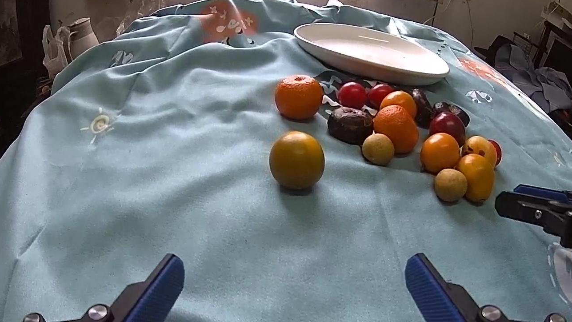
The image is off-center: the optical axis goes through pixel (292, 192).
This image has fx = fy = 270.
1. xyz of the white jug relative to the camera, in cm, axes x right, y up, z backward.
[-74.1, 50.6, -64.5]
